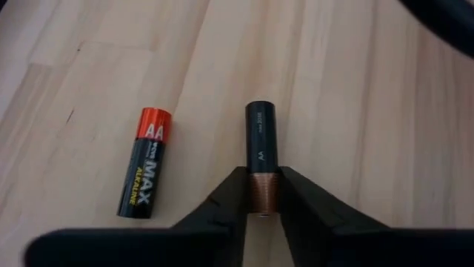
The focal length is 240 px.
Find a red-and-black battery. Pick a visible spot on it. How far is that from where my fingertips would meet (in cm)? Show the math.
Where the fingertips would meet: at (260, 177), depth ≈ 11.0 cm
Red-and-black battery: at (148, 163), depth ≈ 9.1 cm
Forward = object depth - fingertip depth = 9.1 - 11.0 = -1.9 cm
Right of the fingertips ≈ -4.4 cm
Down from the fingertips ≈ -0.9 cm
Straight-line distance = sqrt(forward^2 + right^2 + down^2) = sqrt((-1.9)^2 + (-4.4)^2 + (-0.9)^2) = 4.9 cm
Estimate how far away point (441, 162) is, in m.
0.10
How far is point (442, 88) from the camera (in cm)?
10.5
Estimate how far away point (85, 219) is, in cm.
9.8
